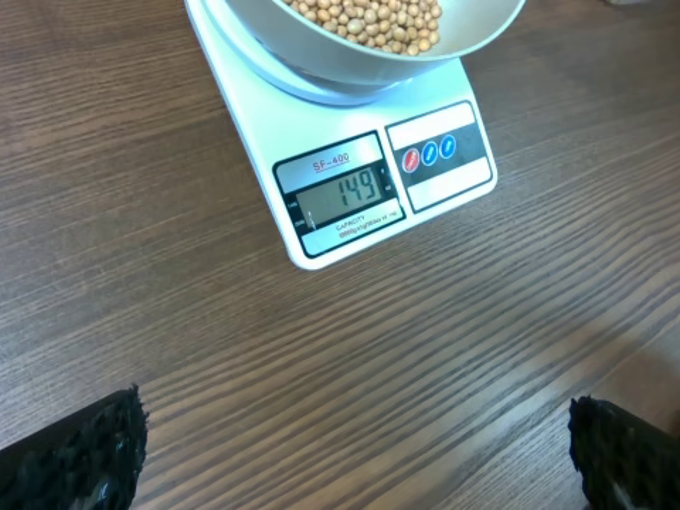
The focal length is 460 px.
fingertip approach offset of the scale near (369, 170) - 190 mm.
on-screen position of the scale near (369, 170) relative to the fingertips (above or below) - Above.
